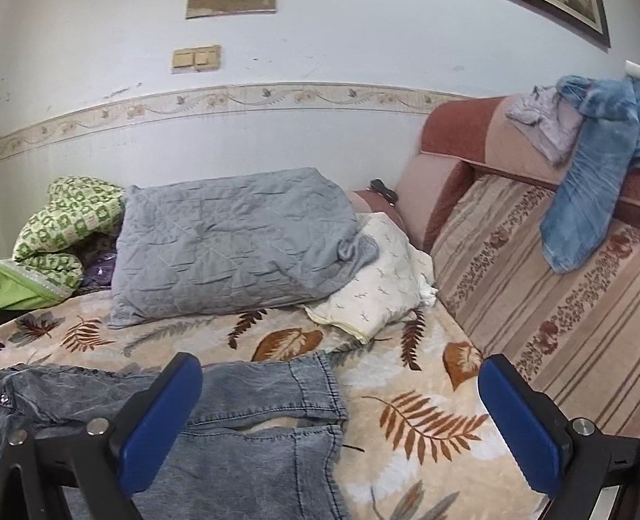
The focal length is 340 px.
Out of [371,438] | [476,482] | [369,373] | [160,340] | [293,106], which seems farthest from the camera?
[293,106]

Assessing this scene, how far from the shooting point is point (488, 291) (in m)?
0.453

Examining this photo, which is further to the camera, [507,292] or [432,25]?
[432,25]

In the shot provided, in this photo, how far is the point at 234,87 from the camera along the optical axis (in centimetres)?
66.2

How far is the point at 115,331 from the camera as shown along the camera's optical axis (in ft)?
1.701

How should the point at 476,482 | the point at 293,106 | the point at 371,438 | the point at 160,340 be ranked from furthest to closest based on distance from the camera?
the point at 293,106, the point at 160,340, the point at 371,438, the point at 476,482

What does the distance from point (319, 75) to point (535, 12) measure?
727 mm

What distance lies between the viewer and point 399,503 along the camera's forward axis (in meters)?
0.272

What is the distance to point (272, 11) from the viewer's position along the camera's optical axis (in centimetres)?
59.6

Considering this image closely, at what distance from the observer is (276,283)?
0.546 m

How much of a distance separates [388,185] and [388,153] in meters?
0.079

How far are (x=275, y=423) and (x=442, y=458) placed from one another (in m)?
0.201

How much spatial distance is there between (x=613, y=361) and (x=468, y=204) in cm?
38.0

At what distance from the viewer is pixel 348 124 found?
2.399ft

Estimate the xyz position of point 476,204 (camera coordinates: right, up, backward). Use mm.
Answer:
(270, 95, -526)

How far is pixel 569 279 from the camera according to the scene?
0.320m

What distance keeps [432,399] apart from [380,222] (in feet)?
1.071

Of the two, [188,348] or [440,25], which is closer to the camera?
[188,348]

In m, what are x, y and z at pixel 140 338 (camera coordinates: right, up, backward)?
(-0.314, -0.136, -0.510)

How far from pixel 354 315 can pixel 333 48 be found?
58.8 centimetres

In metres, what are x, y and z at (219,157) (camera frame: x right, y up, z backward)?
(-0.235, 0.236, -0.720)

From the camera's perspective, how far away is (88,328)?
1.695ft

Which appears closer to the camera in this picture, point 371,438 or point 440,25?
point 371,438
